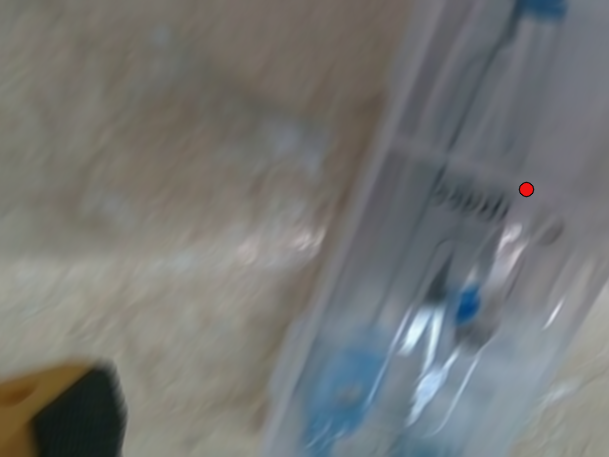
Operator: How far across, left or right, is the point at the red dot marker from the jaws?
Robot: 0.026 m right
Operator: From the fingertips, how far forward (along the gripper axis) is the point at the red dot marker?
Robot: 0.026 m
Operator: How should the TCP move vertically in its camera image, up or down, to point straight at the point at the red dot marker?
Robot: Up
